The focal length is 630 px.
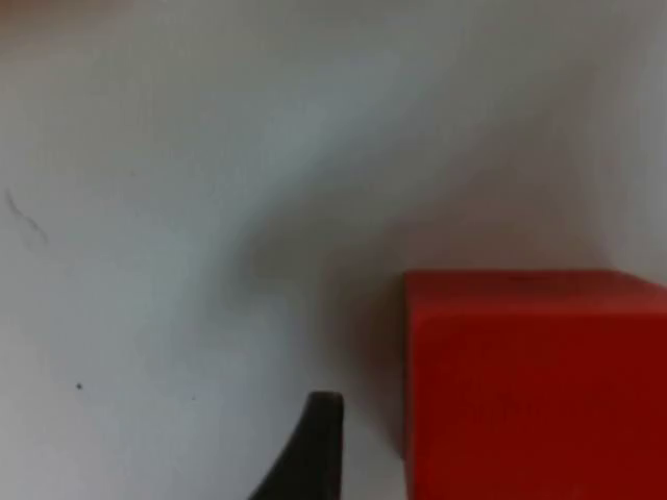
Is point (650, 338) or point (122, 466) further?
point (122, 466)

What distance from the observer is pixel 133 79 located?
15.2cm

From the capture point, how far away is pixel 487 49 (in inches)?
5.72

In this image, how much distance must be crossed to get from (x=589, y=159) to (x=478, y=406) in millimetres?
71

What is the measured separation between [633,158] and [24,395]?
0.156 m

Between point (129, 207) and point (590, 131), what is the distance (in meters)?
0.109

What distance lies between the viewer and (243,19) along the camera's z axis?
0.489 ft

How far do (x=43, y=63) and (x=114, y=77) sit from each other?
0.058 feet

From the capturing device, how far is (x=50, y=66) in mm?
154

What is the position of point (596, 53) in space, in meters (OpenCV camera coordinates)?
(0.059, -0.048, 0.143)

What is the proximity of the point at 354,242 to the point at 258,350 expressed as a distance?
35mm

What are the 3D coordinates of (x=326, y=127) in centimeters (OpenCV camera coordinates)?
(-0.1, -3.3, 15.0)

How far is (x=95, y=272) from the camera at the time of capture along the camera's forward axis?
0.514 ft

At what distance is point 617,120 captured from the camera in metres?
0.144

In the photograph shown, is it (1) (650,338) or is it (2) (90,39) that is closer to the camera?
(1) (650,338)

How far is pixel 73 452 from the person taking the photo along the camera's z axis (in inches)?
6.31

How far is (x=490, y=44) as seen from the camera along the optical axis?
14.5cm

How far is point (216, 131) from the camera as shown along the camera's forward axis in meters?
0.152

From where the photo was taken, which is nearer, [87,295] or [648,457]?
[648,457]

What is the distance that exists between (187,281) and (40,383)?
46 mm

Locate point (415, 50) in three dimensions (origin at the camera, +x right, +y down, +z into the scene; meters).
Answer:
(0.019, -0.050, 0.147)
